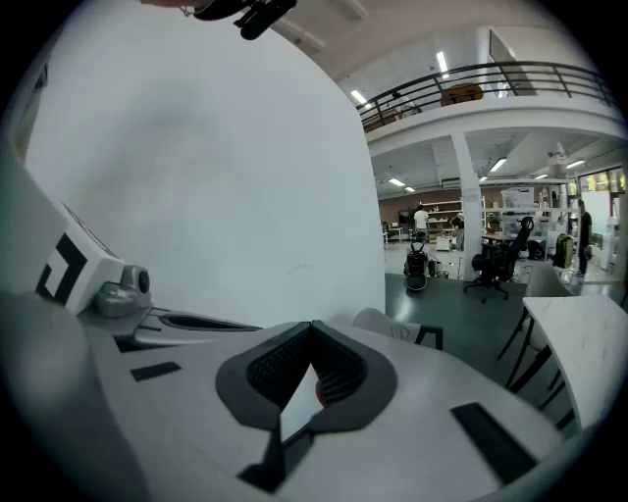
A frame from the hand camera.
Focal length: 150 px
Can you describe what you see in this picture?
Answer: Your gripper is in the foreground in front of a large white wall or panel, with an open workshop-like space to the right containing chairs, a table, shelves, a few people and a railed upper level.
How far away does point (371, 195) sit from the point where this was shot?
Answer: Approximately 0.949 m.
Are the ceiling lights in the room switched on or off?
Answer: The ceiling lights are switched on.
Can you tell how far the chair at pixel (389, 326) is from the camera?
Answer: Approximately 0.623 m.
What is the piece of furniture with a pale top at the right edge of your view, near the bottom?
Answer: It is a white table with dark legs.
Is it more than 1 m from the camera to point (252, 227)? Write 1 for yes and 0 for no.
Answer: 0
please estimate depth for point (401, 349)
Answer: Approximately 0.062 m.
